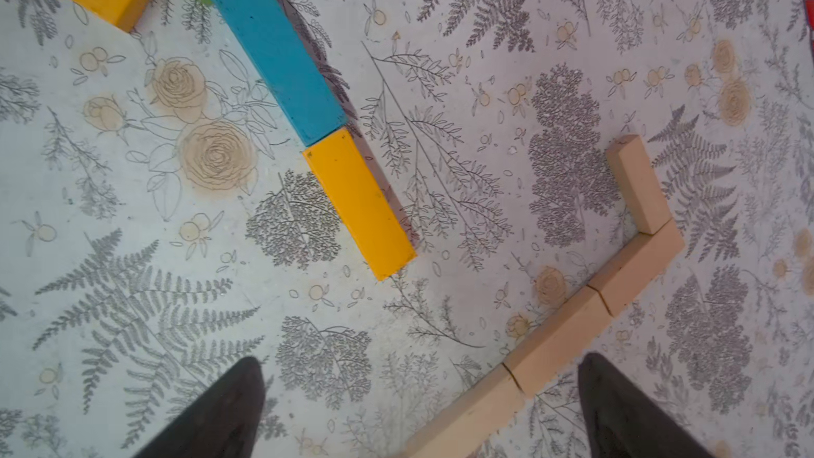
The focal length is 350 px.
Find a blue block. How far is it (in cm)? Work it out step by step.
Position in the image: (253, 13)
Edges: (259, 70), (303, 43)
Apparent size = sqrt((303 - 259)**2 + (70 - 43)**2) = 52 px
True size ~ 2.8 cm
Distance = focal length * true size / apparent size = 350 * 2.8 / 52 = 18.8 cm
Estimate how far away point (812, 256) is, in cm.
37.1
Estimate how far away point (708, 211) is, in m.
0.323
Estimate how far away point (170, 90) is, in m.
0.197
